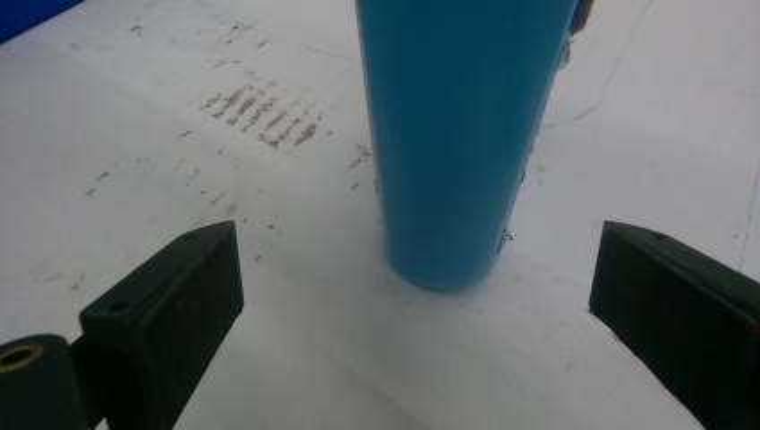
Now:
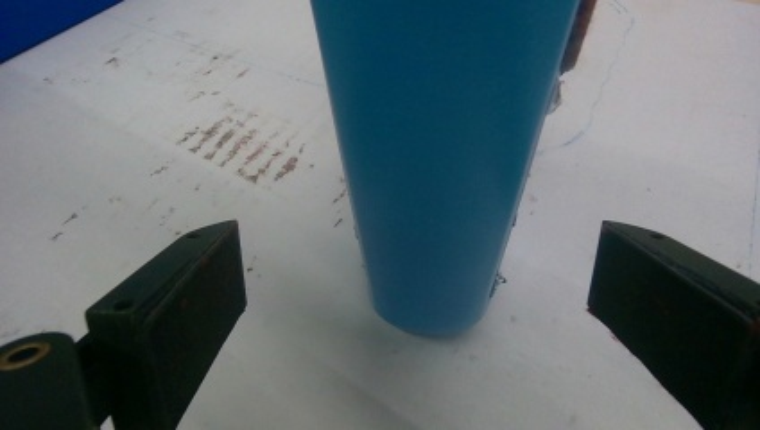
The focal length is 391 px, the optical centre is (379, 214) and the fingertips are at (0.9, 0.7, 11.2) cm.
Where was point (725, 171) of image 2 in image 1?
[730, 147]
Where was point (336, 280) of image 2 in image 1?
[350, 239]
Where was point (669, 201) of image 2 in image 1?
[673, 175]
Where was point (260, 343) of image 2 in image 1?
[276, 308]
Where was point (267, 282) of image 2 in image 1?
[287, 239]
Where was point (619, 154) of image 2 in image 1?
[627, 130]
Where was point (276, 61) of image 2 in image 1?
[296, 32]
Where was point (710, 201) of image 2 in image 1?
[714, 176]
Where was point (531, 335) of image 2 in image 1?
[533, 295]
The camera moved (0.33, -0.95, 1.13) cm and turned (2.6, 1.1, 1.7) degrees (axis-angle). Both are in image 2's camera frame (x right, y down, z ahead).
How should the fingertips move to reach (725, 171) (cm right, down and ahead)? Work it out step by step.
Same point in image 1: (730, 147)
Lens distortion: small
Corrected for the turn = (730, 147) rotated by (-2.6, -1.1, -1.7) degrees = (712, 156)
Shift in y = 156 - 171 = -15 px
Pixels from centre = 156 - 214 = -58 px
Depth = (focal length * move down - pixels from centre * move ahead) / shift = (391 * (-0.95) - (-58) * 1.13) / (-15) = (-371.45 - (-65.54)) / (-15) = -305.91 / (-15) = 20.4 cm
Right of the camera ~ 18.2 cm
Down from the camera ~ -2.3 cm
Offset = (right, down, depth) - fingertips = (18.2, -2.3, 20.4) - (0.9, 0.7, 11.2) = (17.3, -3.0, 9.2) cm
Would closing now pinch that exact spot? no
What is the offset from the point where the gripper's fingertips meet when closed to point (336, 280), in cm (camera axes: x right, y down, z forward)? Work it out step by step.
Same point in image 1: (350, 239)
Lens distortion: small
Corrected for the turn = (350, 239) rotated by (-2.6, -1.1, -1.7) degrees = (343, 258)
Shift in y = 258 - 280 = -22 px
Pixels from centre = 258 - 214 = 44 px
Depth = (focal length * move down - pixels from centre * move ahead) / shift = (391 * (-0.95) - 44 * 1.13) / (-22) = (-371.45 - 49.72) / (-22) = -421.17 / (-22) = 19.1 cm
Right of the camera = (x - centre x) * depth / focal length = (336 - 379) * 19.1 / 391 = -2.1 cm
Down from the camera = (y - centre y) * depth / focal length = (280 - 214) * 19.1 / 391 = 3.2 cm
Offset = (right, down, depth) - fingertips = (-2.1, 3.2, 19.1) - (0.9, 0.7, 11.2) = (-3.0, 2.5, 7.9) cm
Would closing now pinch that exact spot? no
